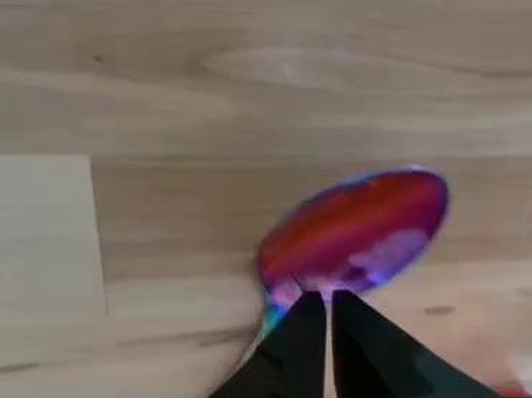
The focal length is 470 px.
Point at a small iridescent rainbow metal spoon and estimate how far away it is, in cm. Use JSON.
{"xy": [358, 234], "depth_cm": 12.1}
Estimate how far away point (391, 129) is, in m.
0.112
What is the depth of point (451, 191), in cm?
12.5
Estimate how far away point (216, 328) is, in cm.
12.9
